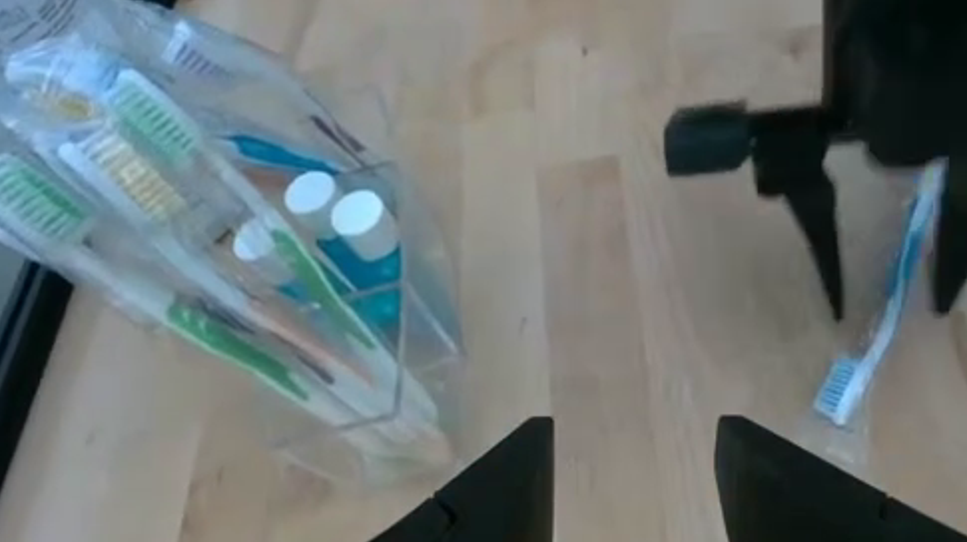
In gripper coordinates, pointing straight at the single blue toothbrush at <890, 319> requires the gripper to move down.
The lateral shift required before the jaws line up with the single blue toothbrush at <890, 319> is 5.3 in right.
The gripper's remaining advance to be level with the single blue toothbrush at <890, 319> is 7.2 in.
